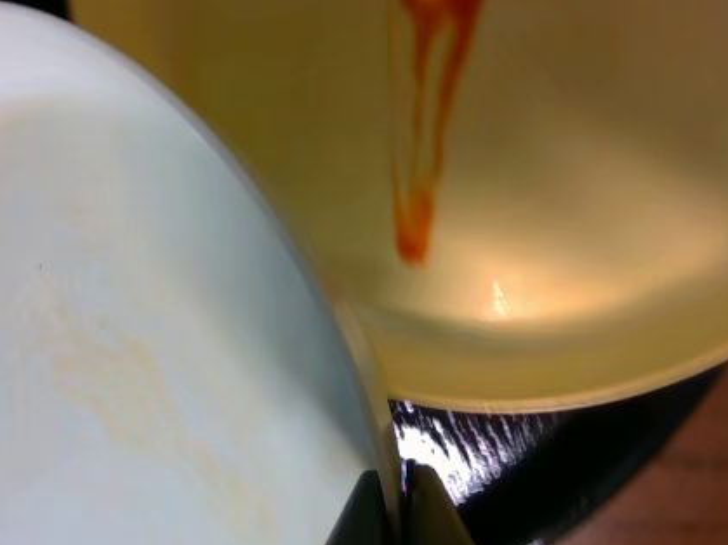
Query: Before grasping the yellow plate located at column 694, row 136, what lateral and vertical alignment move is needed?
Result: 7.3 centimetres to the right, then 5.3 centimetres up
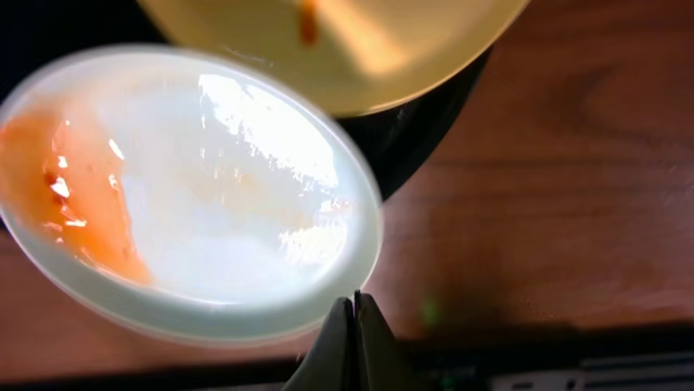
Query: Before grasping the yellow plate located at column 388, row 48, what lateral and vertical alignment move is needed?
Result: 2.2 centimetres to the right, then 6.4 centimetres up
